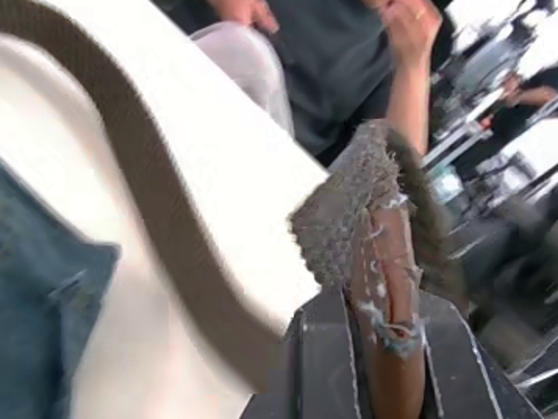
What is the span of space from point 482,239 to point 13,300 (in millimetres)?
164

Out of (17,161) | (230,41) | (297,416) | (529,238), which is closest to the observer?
(297,416)

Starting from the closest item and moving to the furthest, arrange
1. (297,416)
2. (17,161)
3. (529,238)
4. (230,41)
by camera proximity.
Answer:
(297,416) → (529,238) → (17,161) → (230,41)

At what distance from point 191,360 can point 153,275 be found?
48 millimetres

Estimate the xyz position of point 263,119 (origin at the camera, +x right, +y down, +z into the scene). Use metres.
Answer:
(-0.014, -0.082, 0.583)

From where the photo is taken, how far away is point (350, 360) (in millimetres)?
70

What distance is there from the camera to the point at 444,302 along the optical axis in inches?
3.12

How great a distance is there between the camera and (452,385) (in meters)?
0.065

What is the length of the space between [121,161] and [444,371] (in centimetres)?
30.0

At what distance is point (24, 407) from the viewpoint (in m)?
0.202

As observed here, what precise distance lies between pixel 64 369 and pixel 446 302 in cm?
17.9

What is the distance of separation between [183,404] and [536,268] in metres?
0.156

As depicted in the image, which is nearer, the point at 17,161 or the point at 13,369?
the point at 13,369

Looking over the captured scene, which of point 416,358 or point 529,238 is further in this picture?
point 529,238

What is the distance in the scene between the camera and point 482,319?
185 millimetres

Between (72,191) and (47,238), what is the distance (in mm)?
49

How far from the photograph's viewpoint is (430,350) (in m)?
0.070

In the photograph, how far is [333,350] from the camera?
72 mm

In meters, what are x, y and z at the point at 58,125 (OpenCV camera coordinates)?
(-0.113, -0.043, 0.332)

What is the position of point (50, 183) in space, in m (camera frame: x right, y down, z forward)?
(-0.107, -0.012, 0.300)

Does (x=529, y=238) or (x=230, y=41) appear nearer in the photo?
(x=529, y=238)

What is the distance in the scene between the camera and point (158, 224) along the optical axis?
32.6 cm

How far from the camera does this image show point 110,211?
316 millimetres
